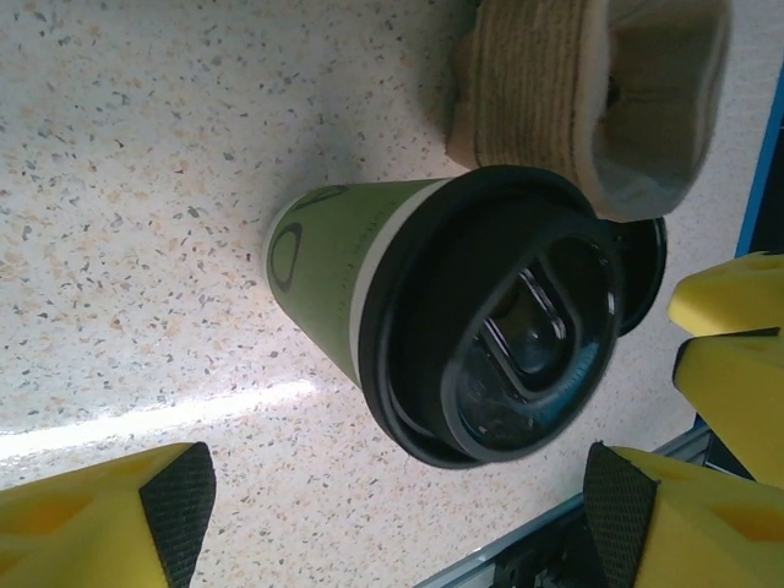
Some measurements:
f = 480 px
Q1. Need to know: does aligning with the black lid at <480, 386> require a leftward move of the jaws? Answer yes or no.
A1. no

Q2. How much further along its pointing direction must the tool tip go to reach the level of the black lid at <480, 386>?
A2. 30 mm

